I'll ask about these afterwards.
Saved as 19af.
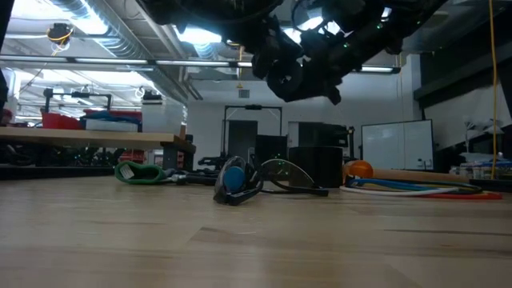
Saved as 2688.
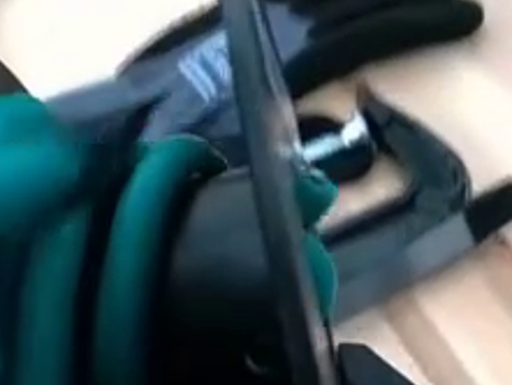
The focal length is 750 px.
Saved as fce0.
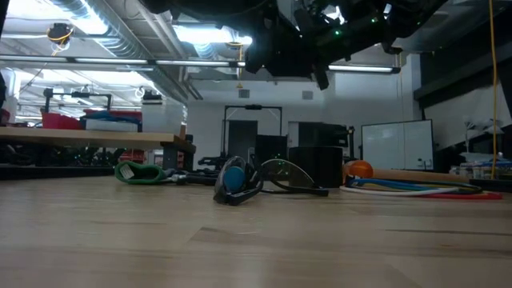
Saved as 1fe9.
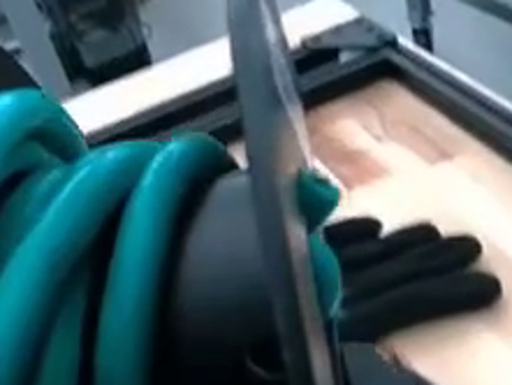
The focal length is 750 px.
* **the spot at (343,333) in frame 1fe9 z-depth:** 388 millimeters
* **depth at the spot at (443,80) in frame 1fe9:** 587 millimeters
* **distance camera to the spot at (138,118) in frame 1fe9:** 663 millimeters
